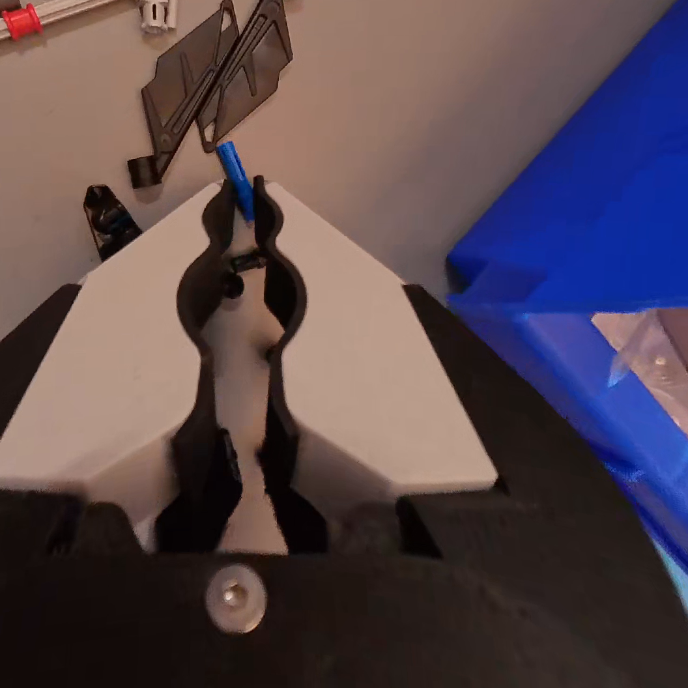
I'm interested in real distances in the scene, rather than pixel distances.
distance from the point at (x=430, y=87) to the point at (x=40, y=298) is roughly 136 mm
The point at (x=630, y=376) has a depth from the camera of 152 mm.
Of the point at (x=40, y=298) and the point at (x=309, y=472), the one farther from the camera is the point at (x=40, y=298).
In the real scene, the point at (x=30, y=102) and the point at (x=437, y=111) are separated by 124 mm, point to point.
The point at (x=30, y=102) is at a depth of 117 mm.
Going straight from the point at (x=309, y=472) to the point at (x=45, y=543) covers 34 mm.
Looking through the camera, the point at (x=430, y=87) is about 164 mm away.
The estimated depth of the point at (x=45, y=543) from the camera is 58 mm.
